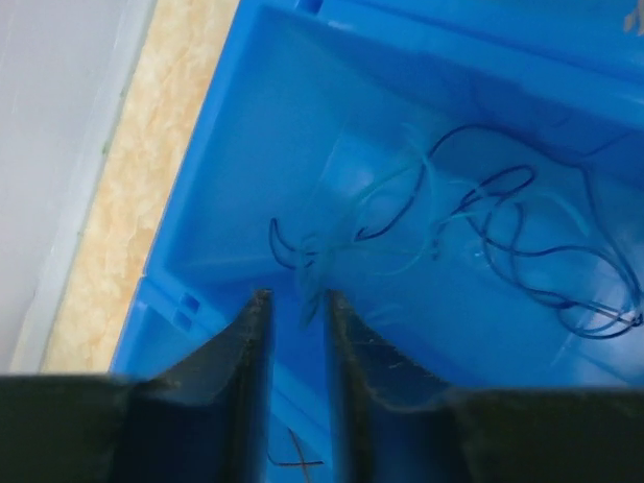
I'd like the distance from the camera to the spot at pixel (143, 90). (Unit: cm)
Answer: Along the camera's viewing axis, the spot at pixel (143, 90) is 38.7 centimeters out.
closer to camera: the spot at pixel (624, 80) or the spot at pixel (63, 356)?
Answer: Of the spot at pixel (624, 80) and the spot at pixel (63, 356), the lower depth value goes to the spot at pixel (624, 80).
Tell me whether the spot at pixel (597, 52) is closer to the camera than the spot at pixel (381, 17). (yes/no)
Answer: Yes
How long would a straight line from the spot at pixel (63, 356) to the spot at pixel (180, 92) be in cm?
Answer: distance from the spot at pixel (63, 356) to the spot at pixel (180, 92) is roughly 30.4 centimeters
How far is the spot at pixel (464, 235) from where the picture was taken in cm?
Answer: The z-distance from the camera to the spot at pixel (464, 235) is 25.5 centimeters.
Along the viewing direction, how far away is the spot at pixel (180, 92) in cm?
Answer: The distance between the lens and the spot at pixel (180, 92) is 36.6 centimeters.
